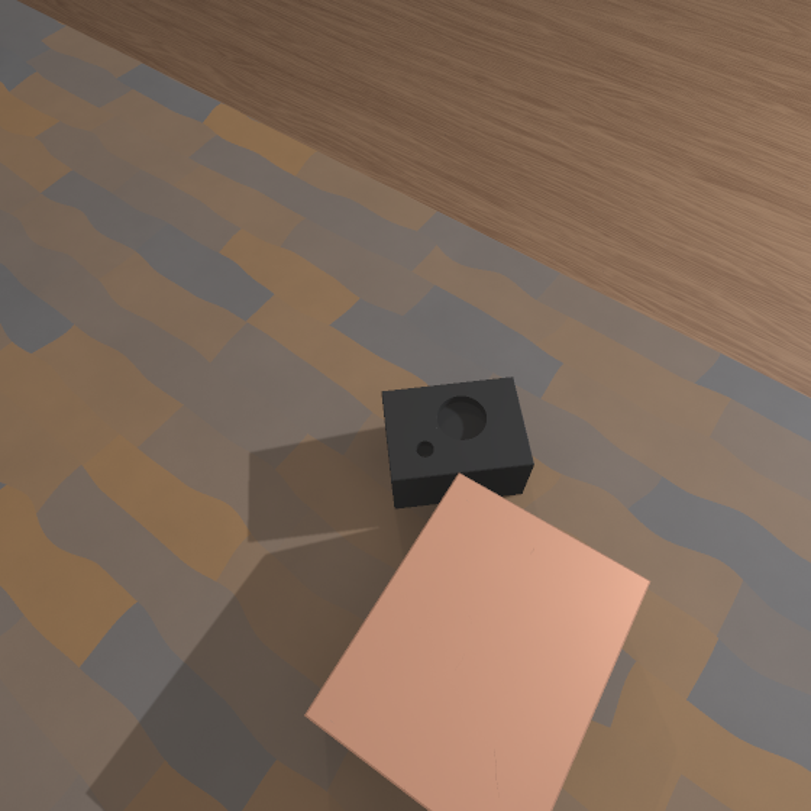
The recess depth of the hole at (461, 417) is 0.7 centimeters.
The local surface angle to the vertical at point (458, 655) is 90 deg.
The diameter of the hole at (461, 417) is 2.7 centimeters.
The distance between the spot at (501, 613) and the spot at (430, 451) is 9.1 centimeters.
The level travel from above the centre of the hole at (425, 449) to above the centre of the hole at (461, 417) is 2.7 centimeters.
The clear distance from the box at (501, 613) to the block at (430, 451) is 0.4 centimeters.
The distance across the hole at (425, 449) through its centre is 0.9 centimeters.
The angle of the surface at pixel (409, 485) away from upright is 1 deg.
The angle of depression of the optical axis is 61 deg.
